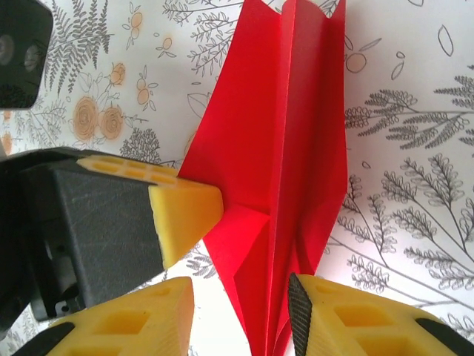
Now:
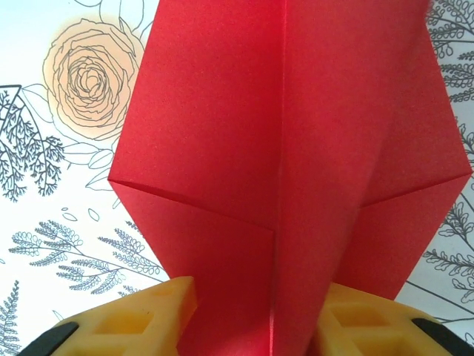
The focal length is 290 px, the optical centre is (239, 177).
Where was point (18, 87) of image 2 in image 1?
[173, 162]
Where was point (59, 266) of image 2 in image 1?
[187, 261]
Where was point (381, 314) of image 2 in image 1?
on the gripper
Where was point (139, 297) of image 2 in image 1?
on the gripper
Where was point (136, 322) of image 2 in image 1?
on the gripper
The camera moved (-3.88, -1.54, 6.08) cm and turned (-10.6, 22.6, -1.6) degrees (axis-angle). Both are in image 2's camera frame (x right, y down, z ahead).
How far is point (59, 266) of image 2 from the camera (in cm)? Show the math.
Same point in image 1: (187, 261)
Lens distortion: small
With the camera's turn undone = (187, 261) rotated by (10.6, -22.6, 1.6) degrees = (55, 210)
Shift in y = 210 - 266 = -56 px
Pixels from centre = 210 - 177 = 33 px
Depth = (focal length * move down - pixels from centre * move ahead) / shift = (290 * (-1.54) - 33 * 6.08) / (-56) = (-446.6 - 200.64) / (-56) = -647.24 / (-56) = 11.6 cm
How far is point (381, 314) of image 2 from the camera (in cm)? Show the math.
Same point in image 1: it moves with the camera, so can't triangulate
Depth by eye ≈ 6.5 cm
